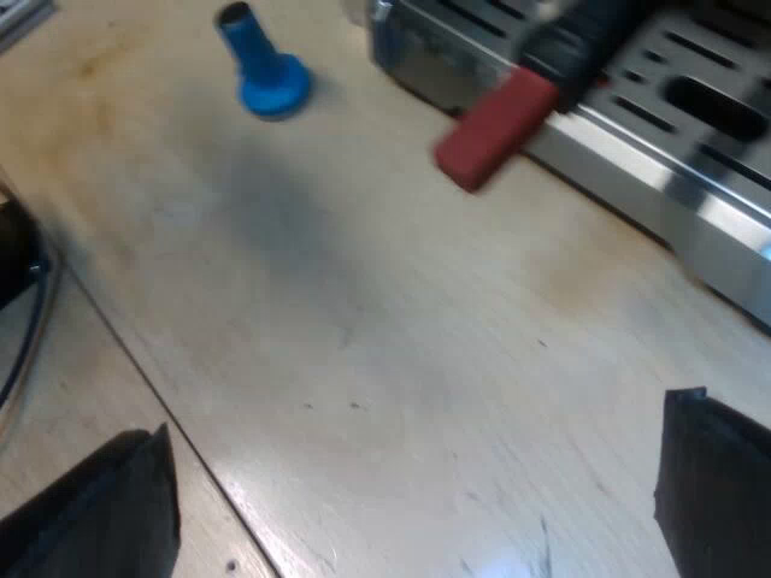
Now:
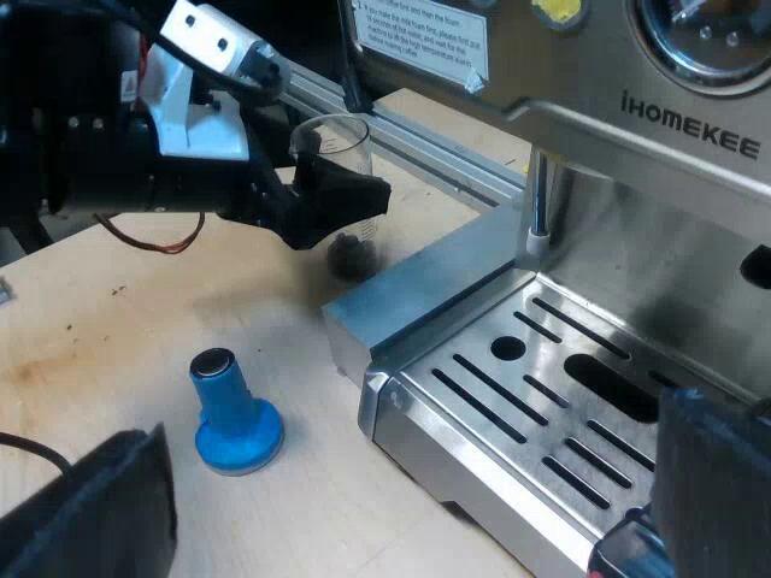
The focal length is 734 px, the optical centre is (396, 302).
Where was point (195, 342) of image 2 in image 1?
hidden
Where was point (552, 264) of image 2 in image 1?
out of view
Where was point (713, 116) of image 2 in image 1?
out of view
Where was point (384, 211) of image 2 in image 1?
out of view
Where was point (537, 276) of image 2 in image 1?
out of view
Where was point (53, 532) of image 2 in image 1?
on the gripper
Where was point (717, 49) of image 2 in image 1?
out of view
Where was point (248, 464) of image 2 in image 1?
[285, 109]
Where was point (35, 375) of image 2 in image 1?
[96, 69]
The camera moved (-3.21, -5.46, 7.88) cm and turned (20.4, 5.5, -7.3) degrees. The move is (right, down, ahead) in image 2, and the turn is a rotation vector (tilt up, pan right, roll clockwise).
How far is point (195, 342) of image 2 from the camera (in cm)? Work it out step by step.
Same point in image 1: hidden, so can't triangulate
Estimated depth ≈ 51.5 cm
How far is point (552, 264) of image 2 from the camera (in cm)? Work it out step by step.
Same point in image 1: out of view, so can't triangulate
Estimated depth ≈ 42.7 cm
